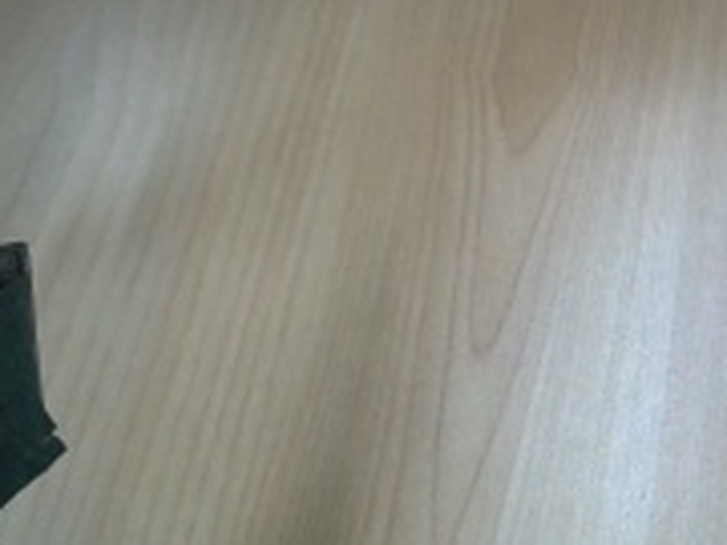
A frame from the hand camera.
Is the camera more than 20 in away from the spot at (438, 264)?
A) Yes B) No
B
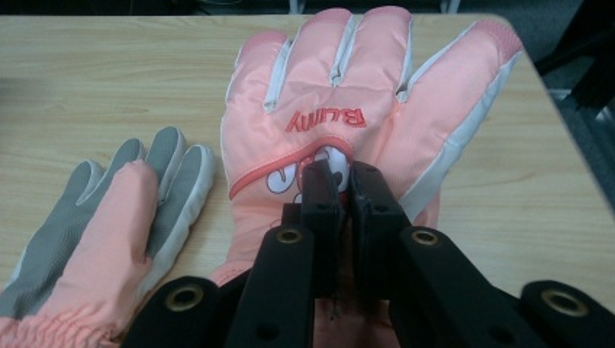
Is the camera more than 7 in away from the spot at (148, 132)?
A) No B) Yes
B
